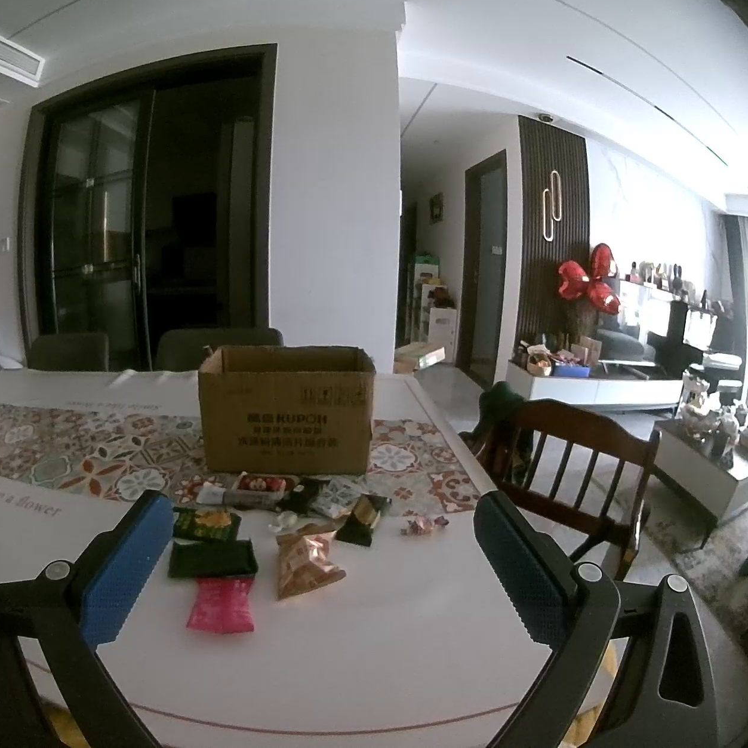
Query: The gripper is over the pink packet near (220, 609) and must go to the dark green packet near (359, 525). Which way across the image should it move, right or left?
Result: right
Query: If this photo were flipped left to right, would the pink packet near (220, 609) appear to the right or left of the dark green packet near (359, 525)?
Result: right
